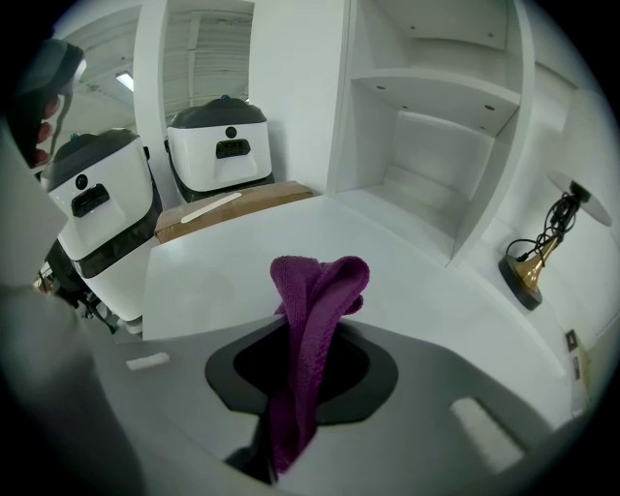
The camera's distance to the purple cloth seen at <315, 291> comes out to 9.7 centimeters.
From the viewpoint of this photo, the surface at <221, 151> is 53.5 centimeters away.
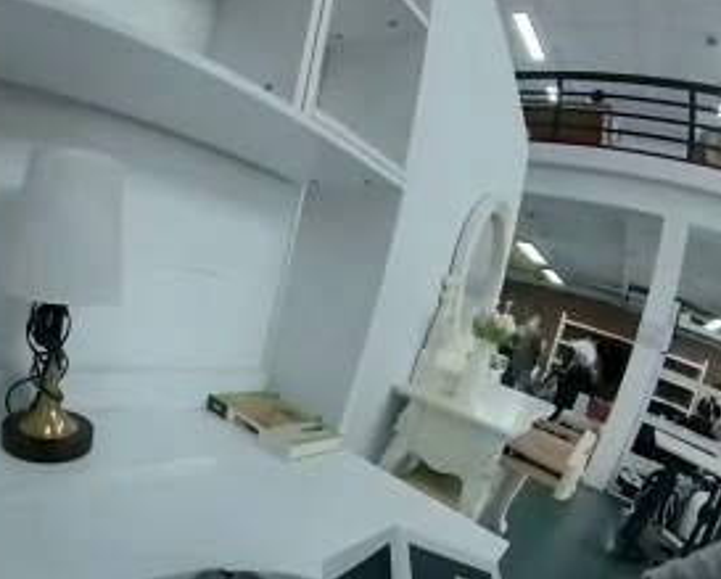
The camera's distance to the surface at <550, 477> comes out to 128.7 centimeters.
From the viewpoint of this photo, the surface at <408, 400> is 163.6 centimeters away.
